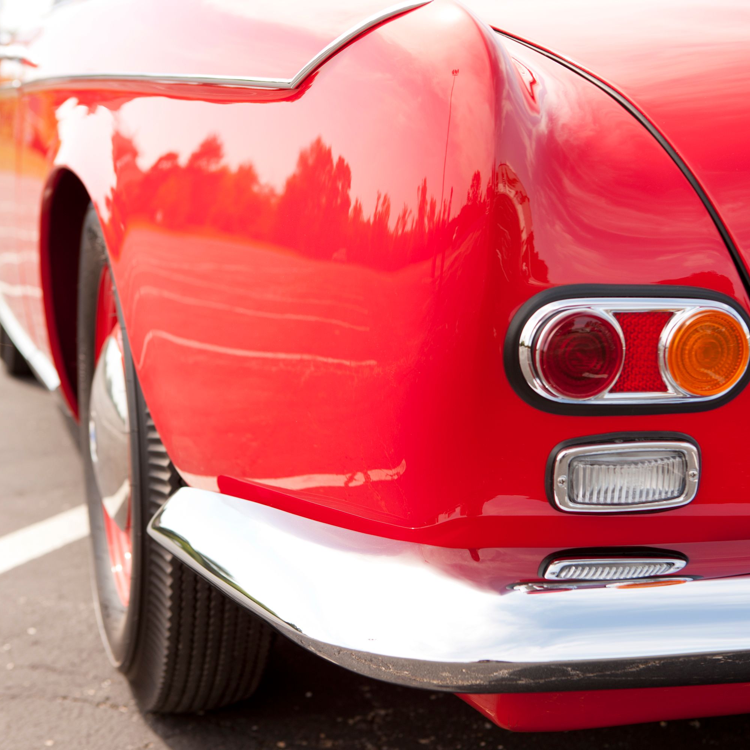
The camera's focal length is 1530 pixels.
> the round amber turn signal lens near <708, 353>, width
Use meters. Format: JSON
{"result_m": 0.07}
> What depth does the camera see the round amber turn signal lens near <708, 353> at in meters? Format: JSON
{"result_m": 1.29}
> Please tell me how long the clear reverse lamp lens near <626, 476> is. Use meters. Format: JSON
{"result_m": 0.12}
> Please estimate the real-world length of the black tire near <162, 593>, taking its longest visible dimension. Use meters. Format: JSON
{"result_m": 0.58}
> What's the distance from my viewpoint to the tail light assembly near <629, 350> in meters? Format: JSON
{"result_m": 1.28}
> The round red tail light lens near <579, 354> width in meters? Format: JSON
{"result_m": 0.07}
